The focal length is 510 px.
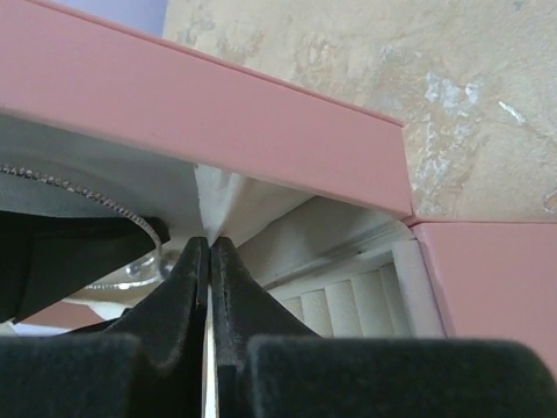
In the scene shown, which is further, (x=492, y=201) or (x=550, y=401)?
(x=492, y=201)

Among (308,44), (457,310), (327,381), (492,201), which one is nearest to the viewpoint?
(327,381)

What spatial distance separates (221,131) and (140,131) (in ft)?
0.060

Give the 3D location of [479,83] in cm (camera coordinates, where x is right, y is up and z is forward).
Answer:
(7.9, 5.0, 20.8)

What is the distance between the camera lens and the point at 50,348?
32 mm

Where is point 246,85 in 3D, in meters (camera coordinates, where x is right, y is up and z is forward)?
(-0.008, 0.029, 0.119)

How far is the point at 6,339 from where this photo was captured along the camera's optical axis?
1.27 inches

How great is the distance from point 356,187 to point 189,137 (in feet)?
0.141

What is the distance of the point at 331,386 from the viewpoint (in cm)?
3.3

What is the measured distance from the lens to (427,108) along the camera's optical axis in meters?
0.230

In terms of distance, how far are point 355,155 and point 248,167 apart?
29 mm

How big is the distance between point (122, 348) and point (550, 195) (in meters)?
0.185

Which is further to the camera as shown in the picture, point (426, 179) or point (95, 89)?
point (426, 179)

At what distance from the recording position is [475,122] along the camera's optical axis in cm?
21.0

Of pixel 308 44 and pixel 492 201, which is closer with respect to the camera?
pixel 492 201

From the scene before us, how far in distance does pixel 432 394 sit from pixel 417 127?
212 millimetres

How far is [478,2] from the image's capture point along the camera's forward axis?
20.9 cm

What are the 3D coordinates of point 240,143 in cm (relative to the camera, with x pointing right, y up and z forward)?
(-0.9, 1.5, 11.4)

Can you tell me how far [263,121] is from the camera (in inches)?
4.66

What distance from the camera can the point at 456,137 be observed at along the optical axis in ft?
0.711

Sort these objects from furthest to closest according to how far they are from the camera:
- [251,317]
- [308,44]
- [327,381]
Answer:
[308,44]
[251,317]
[327,381]

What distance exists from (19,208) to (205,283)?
8.6 cm

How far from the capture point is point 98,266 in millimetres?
182
